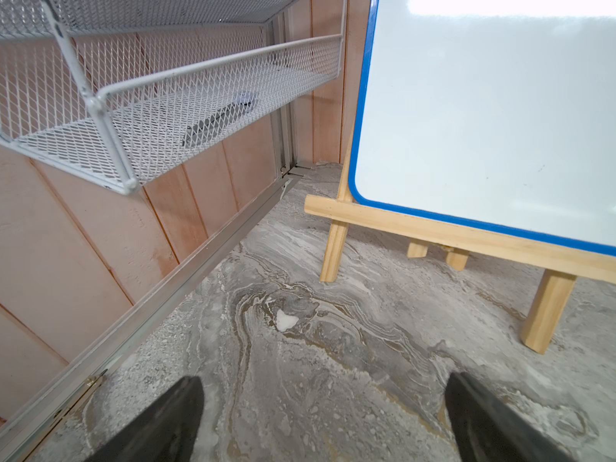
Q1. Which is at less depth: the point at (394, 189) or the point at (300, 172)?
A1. The point at (394, 189).

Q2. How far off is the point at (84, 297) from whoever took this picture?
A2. I'd say 0.268 m.

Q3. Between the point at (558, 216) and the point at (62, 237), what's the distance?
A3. It's about 0.392 m.

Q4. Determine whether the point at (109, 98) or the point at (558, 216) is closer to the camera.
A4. That's the point at (109, 98).

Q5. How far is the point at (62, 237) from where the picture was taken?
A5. The depth is 0.247 m.

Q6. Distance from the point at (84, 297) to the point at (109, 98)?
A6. I'd say 0.224 m.

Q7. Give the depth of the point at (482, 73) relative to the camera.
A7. That's 0.154 m.

